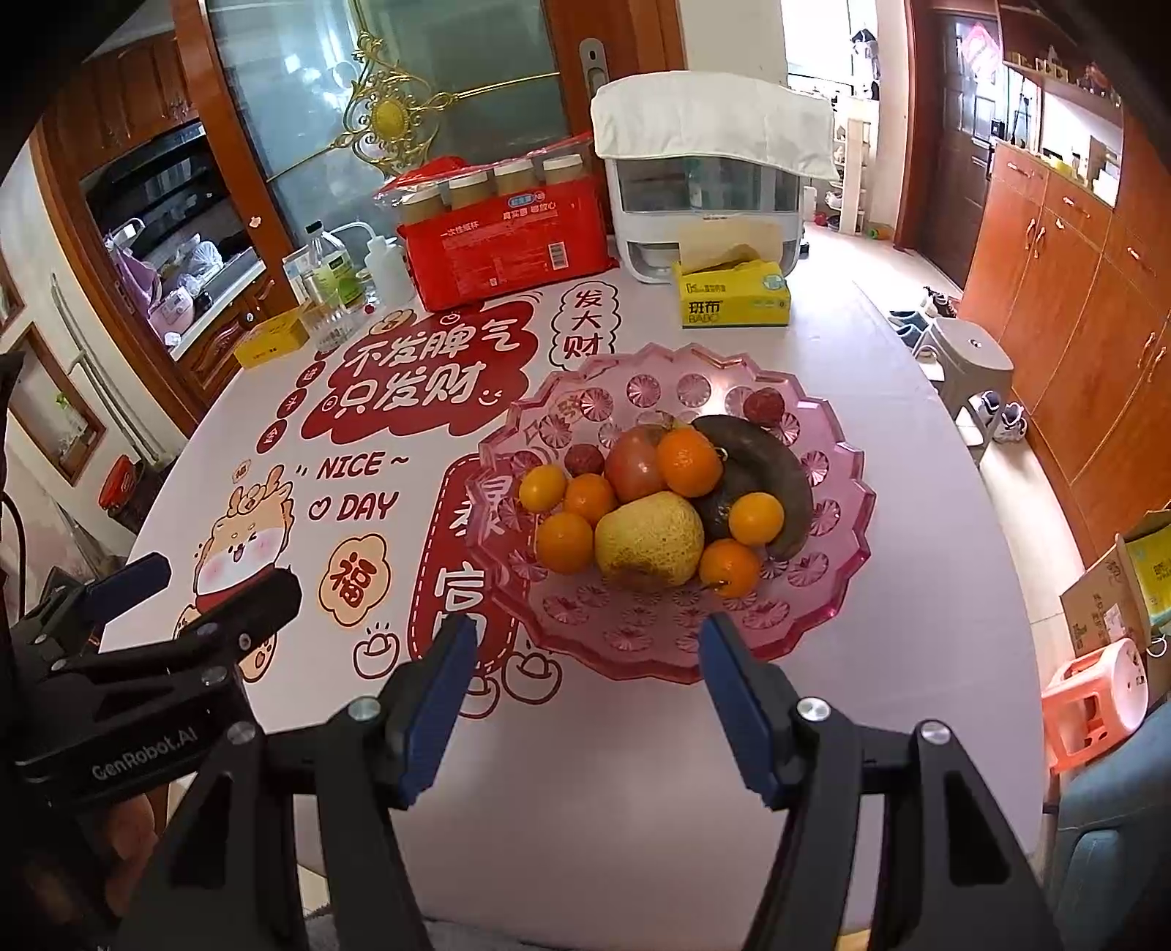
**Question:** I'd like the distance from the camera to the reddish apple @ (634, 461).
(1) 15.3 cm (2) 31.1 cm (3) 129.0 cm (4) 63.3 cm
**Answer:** (2)

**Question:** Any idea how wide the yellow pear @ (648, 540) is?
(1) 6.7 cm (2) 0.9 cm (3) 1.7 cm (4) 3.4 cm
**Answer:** (1)

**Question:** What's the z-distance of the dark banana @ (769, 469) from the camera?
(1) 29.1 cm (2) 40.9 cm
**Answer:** (1)

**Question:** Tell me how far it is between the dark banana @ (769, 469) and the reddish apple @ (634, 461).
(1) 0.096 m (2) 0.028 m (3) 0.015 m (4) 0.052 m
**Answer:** (1)

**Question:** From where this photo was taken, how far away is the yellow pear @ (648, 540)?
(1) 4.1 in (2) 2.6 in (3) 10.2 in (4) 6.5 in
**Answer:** (3)

